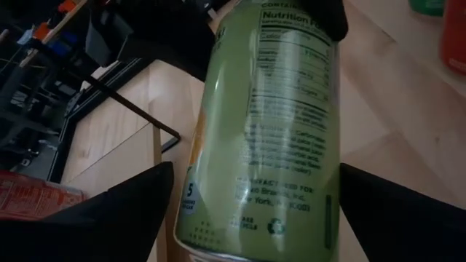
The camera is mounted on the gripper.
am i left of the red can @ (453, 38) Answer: Yep.
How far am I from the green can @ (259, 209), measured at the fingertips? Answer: It's 3.3 cm.
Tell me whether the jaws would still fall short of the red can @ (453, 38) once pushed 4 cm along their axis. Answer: Yep.
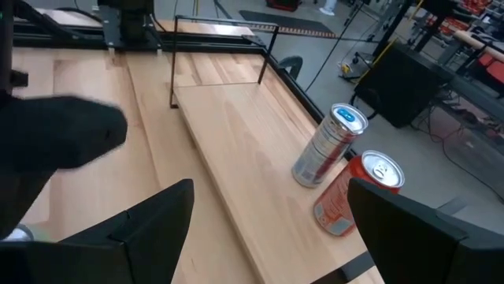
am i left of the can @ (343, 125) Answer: Yep.
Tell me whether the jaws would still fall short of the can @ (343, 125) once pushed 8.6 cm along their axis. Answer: Yep.
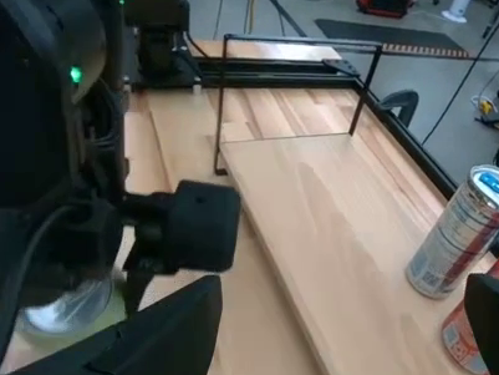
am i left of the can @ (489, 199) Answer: Yep.
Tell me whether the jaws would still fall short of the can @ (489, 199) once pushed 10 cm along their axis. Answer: Yep.
